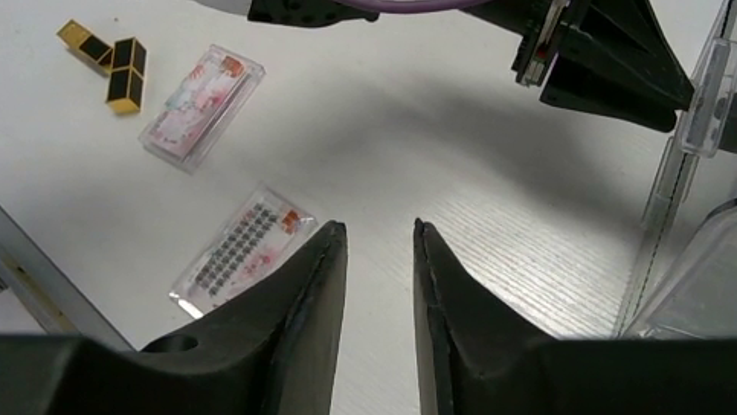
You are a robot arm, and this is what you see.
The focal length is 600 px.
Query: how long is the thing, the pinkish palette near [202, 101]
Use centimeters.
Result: 12.2
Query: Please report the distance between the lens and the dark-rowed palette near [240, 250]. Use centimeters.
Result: 48.7
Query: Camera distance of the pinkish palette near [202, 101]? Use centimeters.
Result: 54.8
